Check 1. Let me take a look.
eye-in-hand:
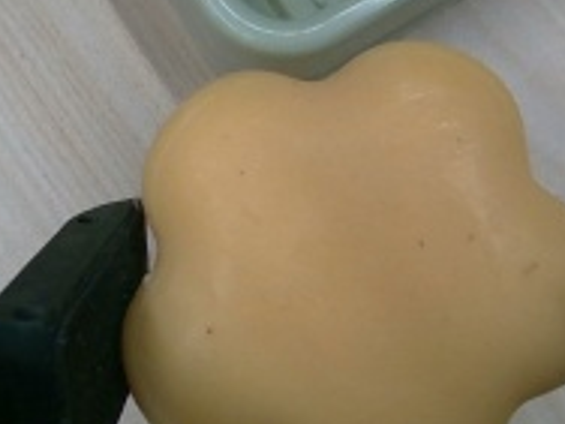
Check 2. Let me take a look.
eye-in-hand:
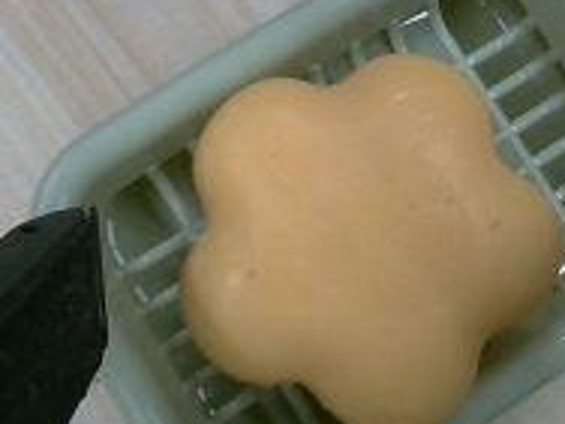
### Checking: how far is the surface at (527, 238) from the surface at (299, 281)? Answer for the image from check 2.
3.7 cm

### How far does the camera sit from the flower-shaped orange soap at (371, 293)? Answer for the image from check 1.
I'd say 7.5 cm.

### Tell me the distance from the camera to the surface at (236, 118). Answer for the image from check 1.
Approximately 7.9 cm.

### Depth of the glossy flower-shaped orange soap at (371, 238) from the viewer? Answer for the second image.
10.3 cm, roughly.

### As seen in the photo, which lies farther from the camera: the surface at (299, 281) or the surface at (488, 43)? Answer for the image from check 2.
It would be the surface at (488, 43).

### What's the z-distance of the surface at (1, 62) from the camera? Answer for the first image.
The surface at (1, 62) sits about 16.0 cm away.

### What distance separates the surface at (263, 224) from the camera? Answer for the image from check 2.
Somewhere near 10.4 cm.

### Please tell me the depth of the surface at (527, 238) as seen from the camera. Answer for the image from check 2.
Looks like 10.4 cm.

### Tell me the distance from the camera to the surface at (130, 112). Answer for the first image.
It's 16.2 cm away.

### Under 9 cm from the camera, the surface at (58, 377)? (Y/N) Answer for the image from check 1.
Y

